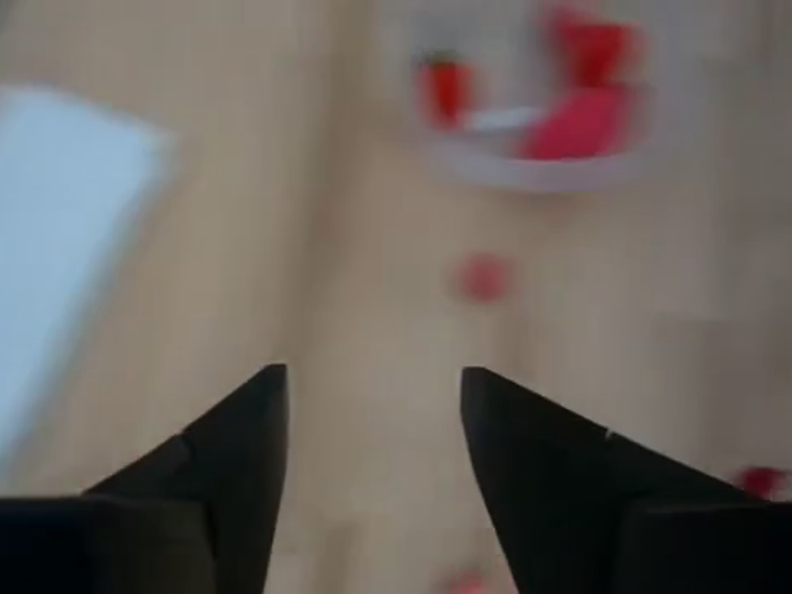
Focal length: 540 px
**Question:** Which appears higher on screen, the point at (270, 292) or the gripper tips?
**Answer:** In the 2D image, the point at (270, 292) appears higher than the gripper tips.

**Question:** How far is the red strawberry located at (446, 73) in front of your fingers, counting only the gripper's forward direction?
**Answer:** About 29.9 centimeters, forward only.

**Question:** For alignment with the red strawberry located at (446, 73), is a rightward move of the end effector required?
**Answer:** Yes.

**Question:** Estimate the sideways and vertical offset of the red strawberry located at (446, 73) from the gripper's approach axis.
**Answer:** Go 7.0 centimeters right and 7.8 centimeters up.

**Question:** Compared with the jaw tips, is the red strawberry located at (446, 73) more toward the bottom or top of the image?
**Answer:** The red strawberry located at (446, 73) is closer to the top edge than the jaw tips.

